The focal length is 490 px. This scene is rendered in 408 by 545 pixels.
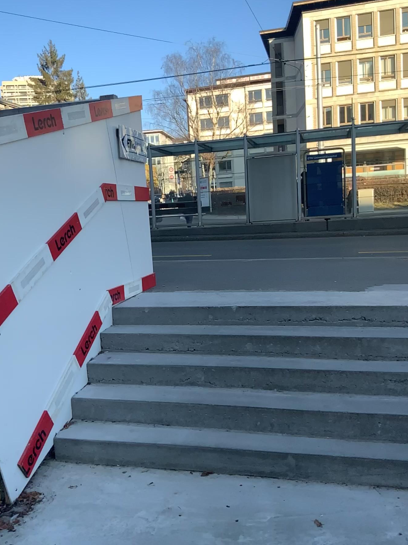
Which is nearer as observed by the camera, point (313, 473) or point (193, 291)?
point (313, 473)

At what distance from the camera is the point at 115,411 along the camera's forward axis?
3.50m

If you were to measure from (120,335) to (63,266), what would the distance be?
78cm

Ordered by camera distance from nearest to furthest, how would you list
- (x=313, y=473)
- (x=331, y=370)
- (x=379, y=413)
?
(x=313, y=473), (x=379, y=413), (x=331, y=370)

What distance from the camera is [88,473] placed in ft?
10.2

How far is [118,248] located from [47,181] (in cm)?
146

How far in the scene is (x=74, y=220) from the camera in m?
3.83

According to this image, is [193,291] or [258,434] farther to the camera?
[193,291]

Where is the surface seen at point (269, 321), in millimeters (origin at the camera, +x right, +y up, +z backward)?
(535, -402, -3999)

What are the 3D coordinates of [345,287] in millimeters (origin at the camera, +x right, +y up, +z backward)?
(1243, -131, -4315)

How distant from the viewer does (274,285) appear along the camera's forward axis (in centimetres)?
465

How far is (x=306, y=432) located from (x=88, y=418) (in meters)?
1.51

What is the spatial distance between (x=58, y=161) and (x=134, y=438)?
2.05 m

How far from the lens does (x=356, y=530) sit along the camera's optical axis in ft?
8.14

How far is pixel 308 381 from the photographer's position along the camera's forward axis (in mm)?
3462

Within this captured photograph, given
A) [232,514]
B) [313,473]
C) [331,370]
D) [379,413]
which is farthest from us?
[331,370]

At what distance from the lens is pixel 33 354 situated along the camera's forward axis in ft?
10.5

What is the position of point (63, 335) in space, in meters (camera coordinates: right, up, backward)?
(-1.04, -0.47, -3.61)

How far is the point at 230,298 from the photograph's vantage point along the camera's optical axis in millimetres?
4296

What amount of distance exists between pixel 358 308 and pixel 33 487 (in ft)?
8.73

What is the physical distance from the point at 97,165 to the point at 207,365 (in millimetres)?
2031

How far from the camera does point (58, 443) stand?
3339 mm

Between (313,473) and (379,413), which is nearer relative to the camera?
(313,473)
